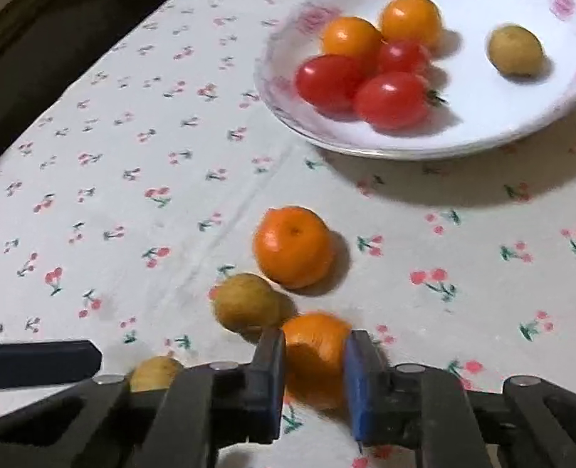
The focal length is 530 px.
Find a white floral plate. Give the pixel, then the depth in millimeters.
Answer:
(556, 109), 188 millimeters

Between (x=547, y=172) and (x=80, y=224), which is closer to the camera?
(x=547, y=172)

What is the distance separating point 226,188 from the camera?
0.28 metres

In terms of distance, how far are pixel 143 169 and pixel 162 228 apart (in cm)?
5.5

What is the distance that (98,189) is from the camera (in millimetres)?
313

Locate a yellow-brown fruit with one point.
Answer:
(155, 374)

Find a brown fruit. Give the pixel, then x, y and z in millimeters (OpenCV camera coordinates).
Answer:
(246, 303), at (-16, 27, 204)

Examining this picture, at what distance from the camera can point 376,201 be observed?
239 mm

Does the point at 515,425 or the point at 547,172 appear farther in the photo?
the point at 547,172

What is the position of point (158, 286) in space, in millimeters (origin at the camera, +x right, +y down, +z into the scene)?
(-63, 25, 253)

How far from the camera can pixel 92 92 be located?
0.39 metres

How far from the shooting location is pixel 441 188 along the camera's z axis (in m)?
0.23

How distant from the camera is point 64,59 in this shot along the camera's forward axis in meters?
0.45

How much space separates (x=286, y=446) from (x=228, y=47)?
0.28 meters

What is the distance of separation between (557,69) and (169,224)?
216mm

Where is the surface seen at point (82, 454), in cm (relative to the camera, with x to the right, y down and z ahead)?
(-2.9, 3.1, 6.7)

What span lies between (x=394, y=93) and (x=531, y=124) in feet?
0.22

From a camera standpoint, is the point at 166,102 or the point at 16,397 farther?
the point at 166,102

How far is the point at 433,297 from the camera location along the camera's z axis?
0.20m

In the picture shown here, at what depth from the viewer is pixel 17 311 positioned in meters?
0.28
